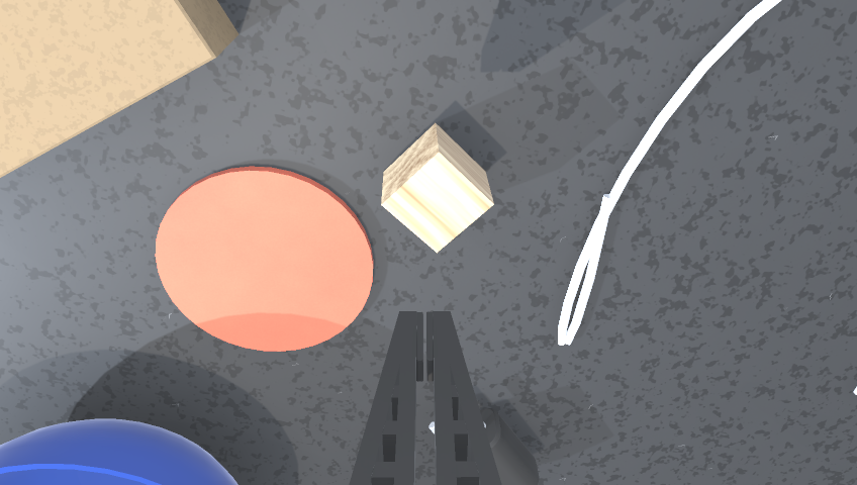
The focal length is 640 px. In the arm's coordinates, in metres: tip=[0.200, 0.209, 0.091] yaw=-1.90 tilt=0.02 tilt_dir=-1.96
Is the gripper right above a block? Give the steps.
Block: pixel (436, 189)
Spot straight below the gripper: (419, 183)
Gap right in the picture ≈ 0.005 m
Gap up in the picture ≈ -0.002 m
Picture right, in the arm's axes = (cos(yaw), sin(yaw)) = (cos(-1.90), sin(-1.90)) = (-0.323, -0.946)
Picture up, in the arm's axes = (-sin(yaw), cos(yaw)) = (0.946, -0.323)
Move = gap right × picture right + gap up × picture up = 0.005 × (-0.323, -0.946) + (-0.002) × (0.946, -0.323) = (-0.004, -0.004) m
Target = tip + move = (0.200, 0.209) + (-0.004, -0.004) = (0.196, 0.205) m
Distance to move = √((-0.004)² + (-0.004)²) = 0.006 m
Lined up (within 0.02 m)? 0.006 < 0.02, so yes
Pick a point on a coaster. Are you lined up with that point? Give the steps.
Coaster: pixel (265, 259)
Spot straight below the gripper: (419, 183)
Gap right in the picture ≈ -0.065 m
Gap up in the picture ≈ -0.045 m
Picture right, in the arm's axes = (cos(yaw), sin(yaw)) = (cos(-1.90), sin(-1.90)) = (-0.323, -0.946)
Picture up, in the arm's axes = (-sin(yaw), cos(yaw)) = (0.946, -0.323)
Move = gap right × picture right + gap up × picture up = -0.065 × (-0.323, -0.946) + (-0.045) × (0.946, -0.323) = (-0.022, 0.076) m
Target = tip + move = (0.200, 0.209) + (-0.022, 0.076) = (0.178, 0.285) m
Distance to move = √((-0.022)² + 0.076²) = 0.079 m
Lined up (within 0.02 m)? 0.079 ≥ 0.02, so no
